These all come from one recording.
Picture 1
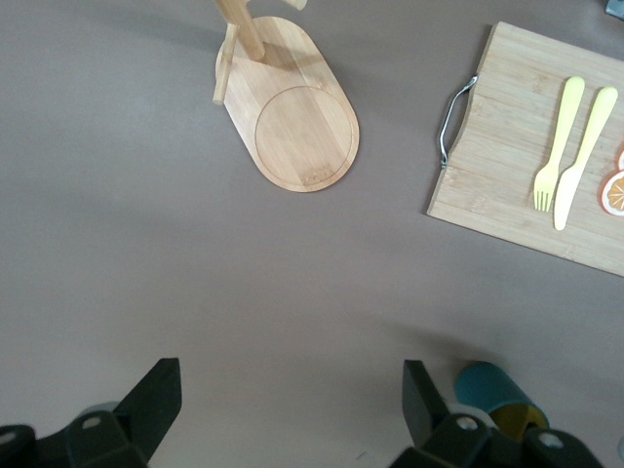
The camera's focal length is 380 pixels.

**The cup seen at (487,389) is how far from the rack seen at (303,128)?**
39.4 centimeters

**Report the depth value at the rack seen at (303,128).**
46.7 centimeters

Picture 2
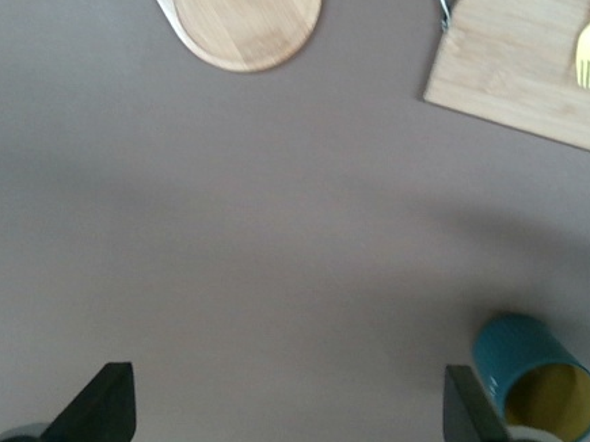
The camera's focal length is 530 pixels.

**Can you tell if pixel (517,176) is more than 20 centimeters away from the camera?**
yes

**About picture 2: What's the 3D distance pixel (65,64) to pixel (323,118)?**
24.1 centimeters

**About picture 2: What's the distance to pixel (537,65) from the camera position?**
43.4 centimeters

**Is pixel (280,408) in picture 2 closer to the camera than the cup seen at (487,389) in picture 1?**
no

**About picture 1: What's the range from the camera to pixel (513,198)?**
46.9 centimeters

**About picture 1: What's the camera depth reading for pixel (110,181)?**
49.2 centimeters

